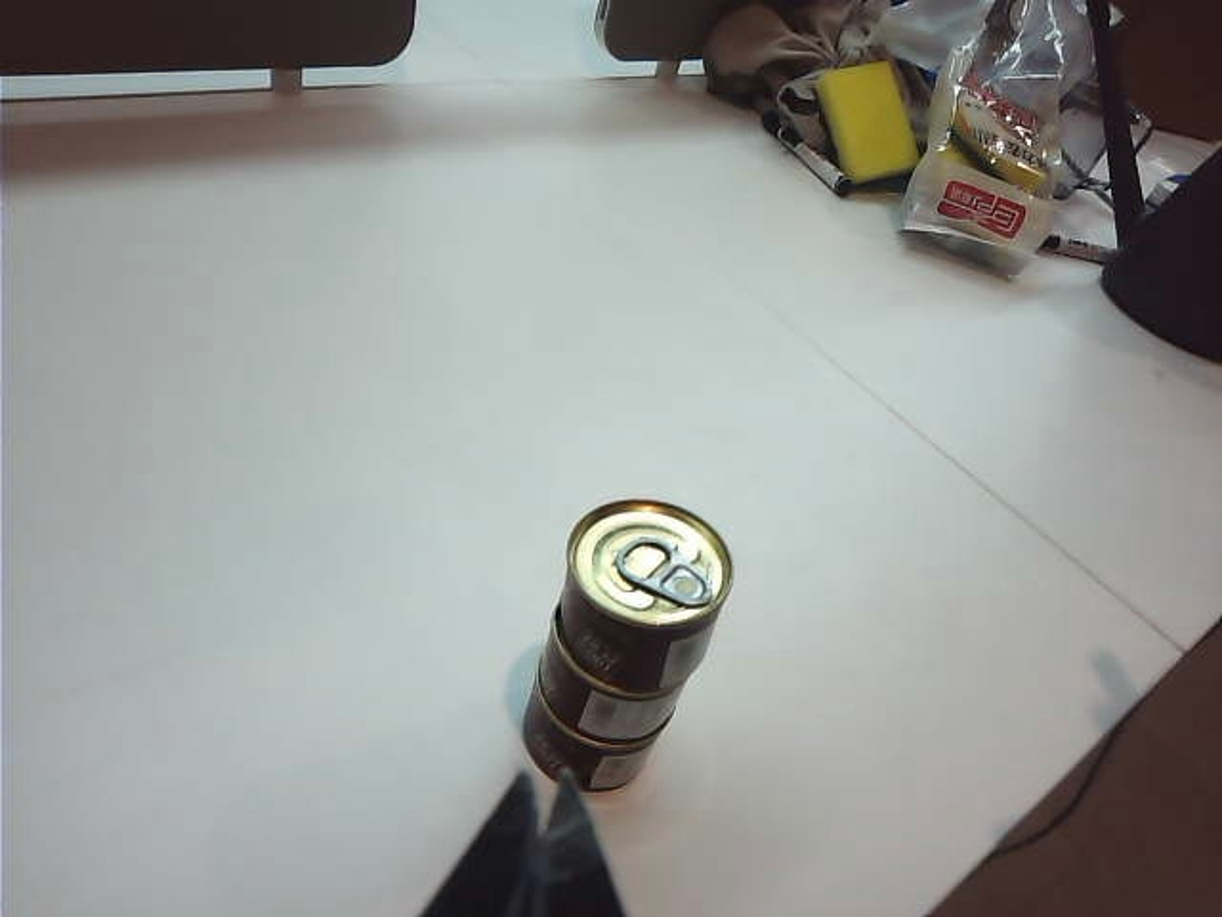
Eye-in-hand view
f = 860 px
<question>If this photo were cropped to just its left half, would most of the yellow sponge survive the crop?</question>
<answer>no</answer>
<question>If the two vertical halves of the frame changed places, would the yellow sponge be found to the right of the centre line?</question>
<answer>no</answer>
